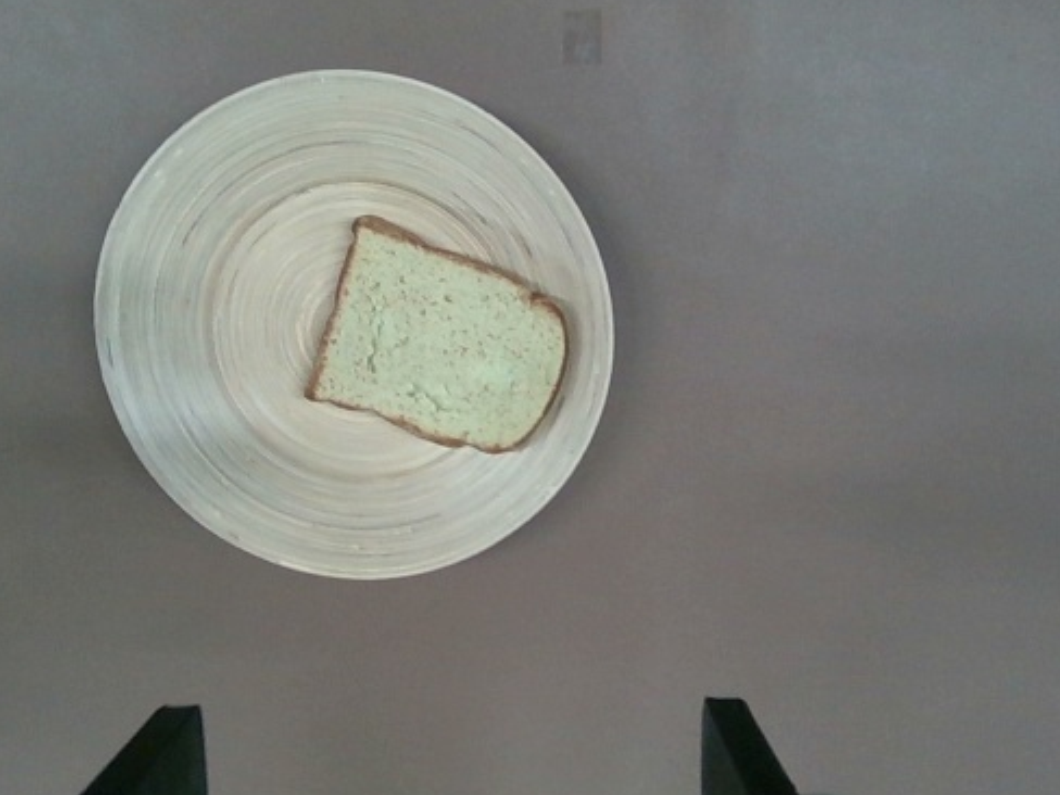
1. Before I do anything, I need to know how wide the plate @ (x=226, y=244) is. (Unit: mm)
299 millimetres.
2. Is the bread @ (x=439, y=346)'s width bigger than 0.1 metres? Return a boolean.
True
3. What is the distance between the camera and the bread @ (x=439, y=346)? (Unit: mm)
503 millimetres.
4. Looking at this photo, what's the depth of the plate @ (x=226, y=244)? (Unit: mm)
498 millimetres.
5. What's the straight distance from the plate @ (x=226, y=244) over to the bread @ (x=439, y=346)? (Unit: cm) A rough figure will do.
14 centimetres.
